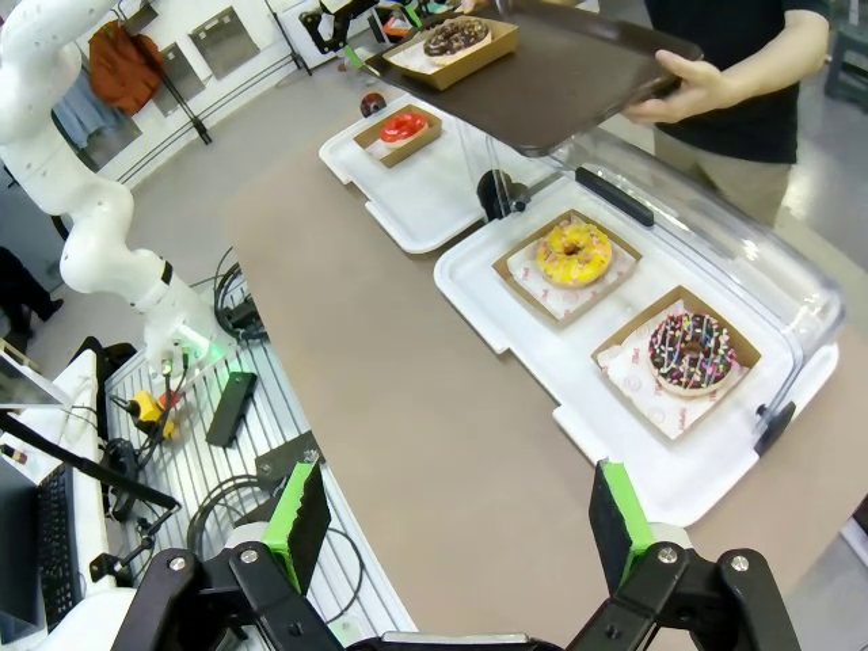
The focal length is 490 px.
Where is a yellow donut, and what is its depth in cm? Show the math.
Location: (574, 254)
Edge pixels: (536, 254), (612, 254)
Apparent size = 612 - 536 = 76 px
True size ≈ 9.6 cm
Distance from the camera = focal length × true size / apparent size = 490 × 9.6 / 76 = 61.9 cm
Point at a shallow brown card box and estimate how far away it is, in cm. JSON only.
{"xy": [502, 265], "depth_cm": 61.9}
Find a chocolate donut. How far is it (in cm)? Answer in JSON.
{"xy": [692, 353], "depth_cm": 45.7}
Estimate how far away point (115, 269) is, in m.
0.73
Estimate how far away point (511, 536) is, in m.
0.46
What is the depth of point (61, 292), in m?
3.10
